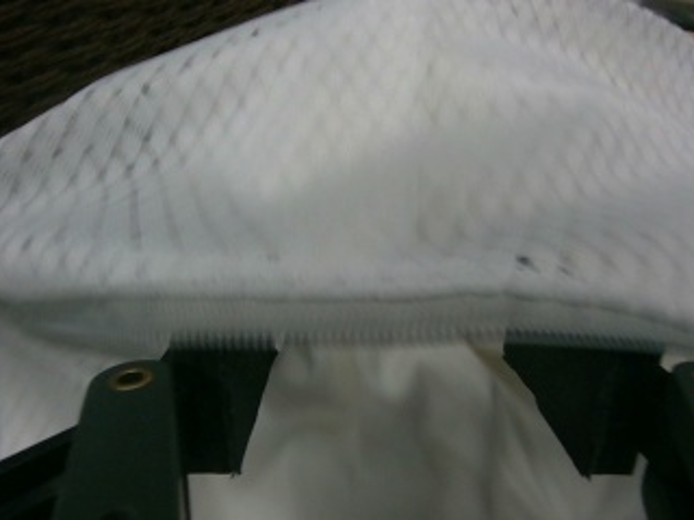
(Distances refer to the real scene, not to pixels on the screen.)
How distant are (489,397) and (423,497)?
0.101ft

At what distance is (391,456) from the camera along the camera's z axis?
11.2cm

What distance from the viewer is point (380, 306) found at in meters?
0.085

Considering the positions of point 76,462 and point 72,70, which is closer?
point 76,462

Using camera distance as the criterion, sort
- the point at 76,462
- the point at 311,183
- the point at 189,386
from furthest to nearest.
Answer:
the point at 311,183, the point at 189,386, the point at 76,462

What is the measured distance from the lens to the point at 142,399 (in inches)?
2.46

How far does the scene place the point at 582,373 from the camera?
2.92 inches

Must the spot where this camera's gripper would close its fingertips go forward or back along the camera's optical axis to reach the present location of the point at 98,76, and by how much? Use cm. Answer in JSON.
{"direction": "forward", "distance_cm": 13.1}

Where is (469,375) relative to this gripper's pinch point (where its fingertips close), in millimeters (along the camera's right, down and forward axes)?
(23, 25, 13)

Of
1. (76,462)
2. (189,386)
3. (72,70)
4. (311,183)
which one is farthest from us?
(72,70)

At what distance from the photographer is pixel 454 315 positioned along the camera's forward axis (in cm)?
8.4

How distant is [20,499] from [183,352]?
0.027m

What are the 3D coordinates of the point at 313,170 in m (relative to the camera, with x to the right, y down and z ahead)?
(-0.008, -0.021, 0.109)

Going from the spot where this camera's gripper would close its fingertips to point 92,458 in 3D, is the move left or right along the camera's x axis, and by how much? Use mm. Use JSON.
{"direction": "left", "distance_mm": 39}

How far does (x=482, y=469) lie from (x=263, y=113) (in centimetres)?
10.0

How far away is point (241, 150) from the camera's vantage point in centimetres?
11.4

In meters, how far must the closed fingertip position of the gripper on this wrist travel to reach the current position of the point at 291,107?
0.051

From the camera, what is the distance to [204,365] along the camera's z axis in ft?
0.237

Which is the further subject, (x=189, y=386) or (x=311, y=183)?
(x=311, y=183)

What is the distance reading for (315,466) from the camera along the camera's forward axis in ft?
0.369

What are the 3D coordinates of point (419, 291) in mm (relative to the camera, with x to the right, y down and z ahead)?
(13, 6, 84)

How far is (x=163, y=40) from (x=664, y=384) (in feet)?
0.945

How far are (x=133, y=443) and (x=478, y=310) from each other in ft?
0.188

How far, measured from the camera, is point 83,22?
0.227m

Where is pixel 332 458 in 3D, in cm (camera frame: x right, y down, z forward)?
(-0.3, 4.8, 11.4)

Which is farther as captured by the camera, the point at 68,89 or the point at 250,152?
the point at 68,89

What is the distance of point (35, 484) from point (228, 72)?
9.7 centimetres
